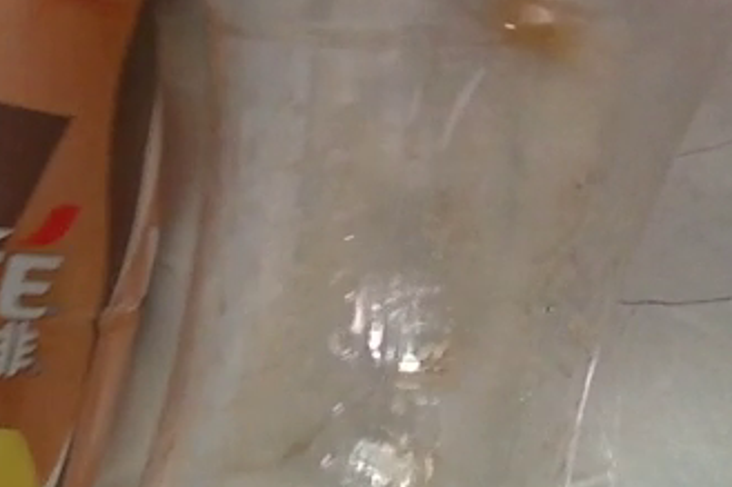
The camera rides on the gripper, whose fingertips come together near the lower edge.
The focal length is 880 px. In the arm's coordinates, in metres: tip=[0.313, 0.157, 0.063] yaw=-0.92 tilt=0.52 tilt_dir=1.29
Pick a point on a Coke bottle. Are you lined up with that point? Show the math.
Coke bottle: pixel (483, 161)
Where the gripper would land: (565, 343)
Offset right in the image ≈ -0.013 m
Offset up in the image ≈ 0.029 m
Image right, in the arm's axes = (cos(yaw), sin(yaw)) = (cos(-0.92), sin(-0.92)) = (0.606, -0.796)
Image up, in the arm's axes = (-sin(yaw), cos(yaw)) = (0.796, 0.606)
Move = offset right × image right + offset up × image up = -0.013 × (0.606, -0.796) + 0.029 × (0.796, 0.606) = (0.015, 0.028) m
Target = tip + move = (0.313, 0.157) + (0.015, 0.028) = (0.328, 0.185) m
Distance to move = √(0.015² + 0.028²) = 0.032 m
Lined up (within 0.02 m)? 0.032 ≥ 0.02, so no
